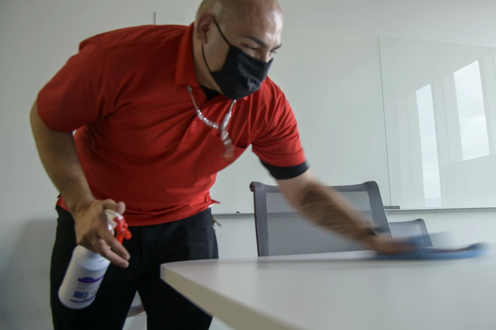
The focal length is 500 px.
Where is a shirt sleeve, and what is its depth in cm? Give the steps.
Pixel: (281, 141)
Opposite edges: (272, 82), (284, 178)
Size in the image = √((284 - 272)² + (178 - 82)²) = 97 px
Actual size ≈ 23.7 cm
Distance from the camera = focal length · actual size / size in the image = 500 · 23.7 / 97 = 122.2 cm
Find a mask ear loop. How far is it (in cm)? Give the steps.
Pixel: (203, 49)
Opposite edges: (207, 69), (220, 27)
Size in the image = √((220 - 207)² + (69 - 27)²) = 44 px
Actual size ≈ 9.4 cm
Distance from the camera = focal length · actual size / size in the image = 500 · 9.4 / 44 = 106.8 cm
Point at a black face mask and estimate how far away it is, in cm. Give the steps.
Pixel: (239, 72)
Opposite edges: (201, 44), (258, 88)
Size in the image = √((258 - 201)² + (88 - 44)²) = 72 px
Actual size ≈ 15.5 cm
Distance from the camera = focal length · actual size / size in the image = 500 · 15.5 / 72 = 107.6 cm
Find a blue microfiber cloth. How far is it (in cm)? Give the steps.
Pixel: (436, 252)
Opposite edges: (373, 257), (489, 249)
Size in the image = √((489 - 373)² + (257 - 249)²) = 116 px
Actual size ≈ 21.5 cm
Distance from the camera = focal length · actual size / size in the image = 500 · 21.5 / 116 = 92.7 cm
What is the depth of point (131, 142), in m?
1.05
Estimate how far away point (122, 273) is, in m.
1.12
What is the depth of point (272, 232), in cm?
141.1
